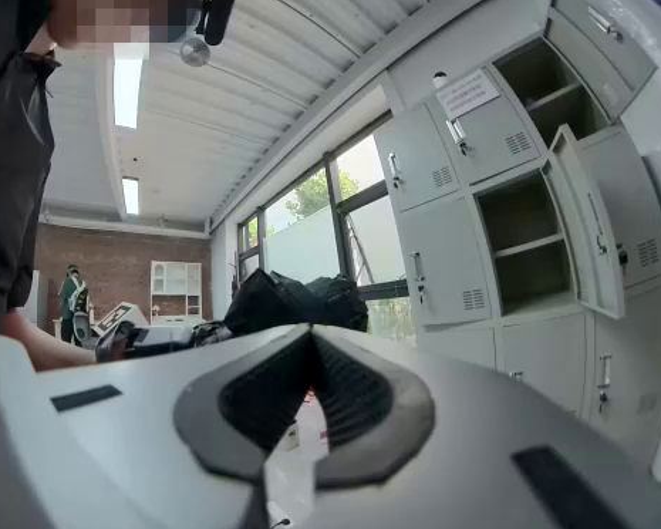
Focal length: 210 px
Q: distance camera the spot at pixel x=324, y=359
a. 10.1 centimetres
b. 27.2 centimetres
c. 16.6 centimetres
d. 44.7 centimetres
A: a. 10.1 centimetres
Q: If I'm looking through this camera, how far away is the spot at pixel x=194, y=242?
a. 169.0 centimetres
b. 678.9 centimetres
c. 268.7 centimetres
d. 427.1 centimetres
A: d. 427.1 centimetres
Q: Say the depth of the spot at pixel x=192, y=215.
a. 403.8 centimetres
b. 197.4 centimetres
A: a. 403.8 centimetres
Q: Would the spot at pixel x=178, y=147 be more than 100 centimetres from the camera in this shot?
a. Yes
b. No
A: a. Yes
